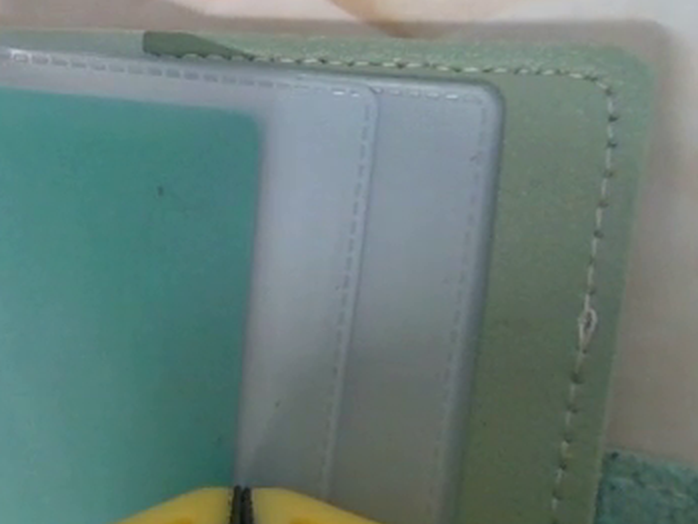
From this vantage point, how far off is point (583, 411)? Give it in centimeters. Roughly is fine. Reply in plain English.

From the viewpoint of this photo, point (583, 411) is 8 centimeters away.

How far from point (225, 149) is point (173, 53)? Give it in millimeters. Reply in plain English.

Measured point to point, point (173, 53) and point (225, 149) are 15 millimeters apart.

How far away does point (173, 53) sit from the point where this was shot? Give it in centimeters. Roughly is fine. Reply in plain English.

Point (173, 53) has a depth from the camera of 9 centimeters.

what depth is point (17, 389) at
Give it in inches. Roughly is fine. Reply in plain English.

The camera is separated from point (17, 389) by 4 inches.

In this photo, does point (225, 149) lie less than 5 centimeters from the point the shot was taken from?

no

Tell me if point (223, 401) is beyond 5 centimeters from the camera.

yes

